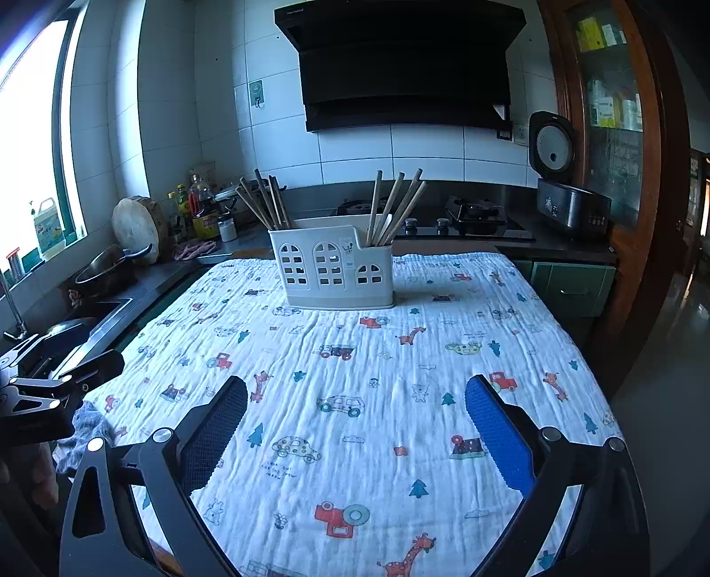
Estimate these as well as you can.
The white utensil holder is roughly 18.7 cm across.
